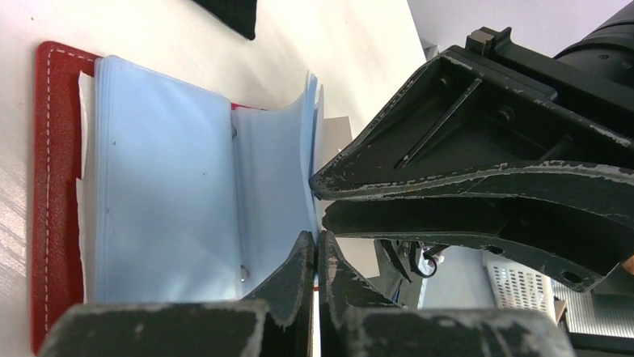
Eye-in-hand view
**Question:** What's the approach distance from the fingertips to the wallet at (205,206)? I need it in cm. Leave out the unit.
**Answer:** 1.5

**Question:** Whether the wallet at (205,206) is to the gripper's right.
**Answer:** no

